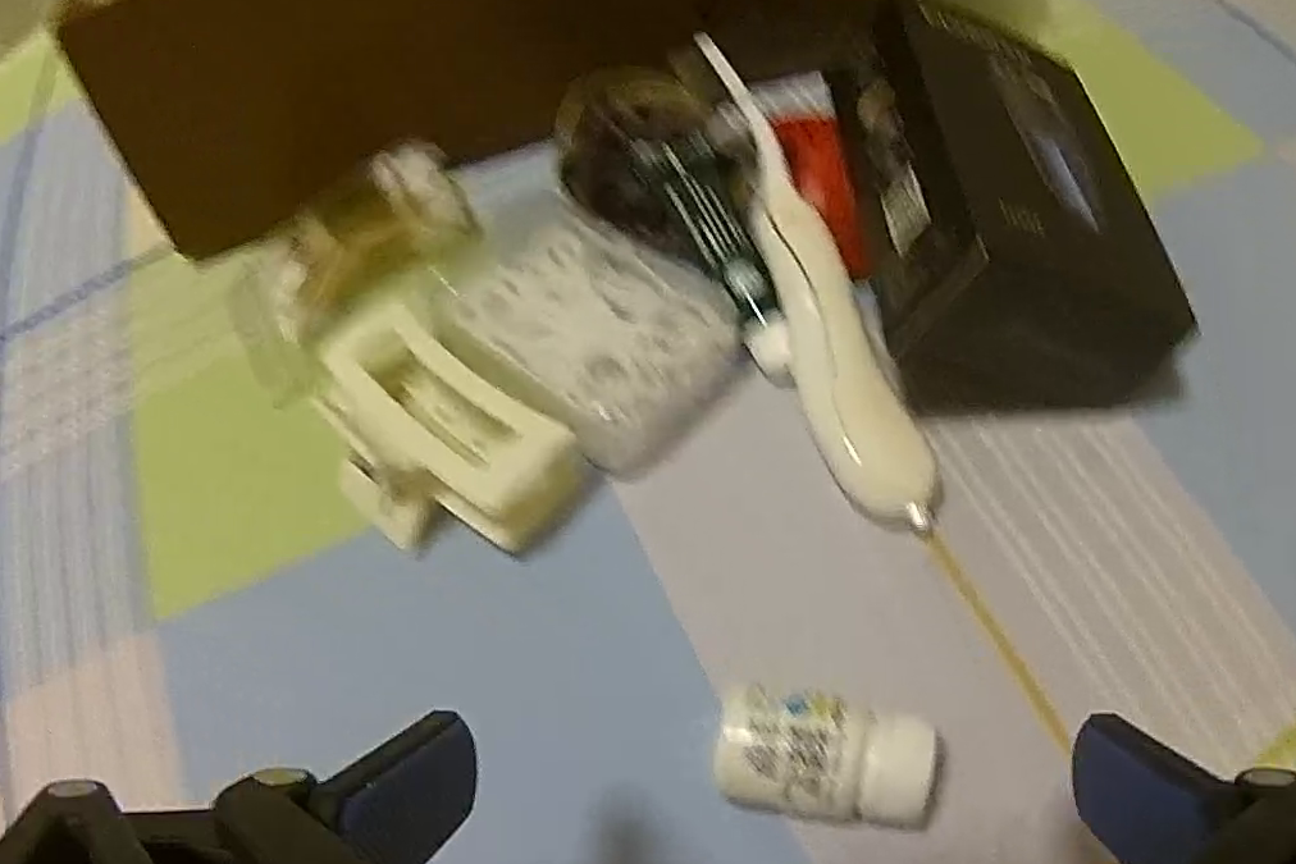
(1) To pick up the small white pill bottle, how wide is it across? (Unit: cm) No need to be exact.
Solution: 3 centimetres
(2) I'd like the real length of the small white pill bottle, please. (Unit: cm) No need to be exact.
Solution: 5 centimetres
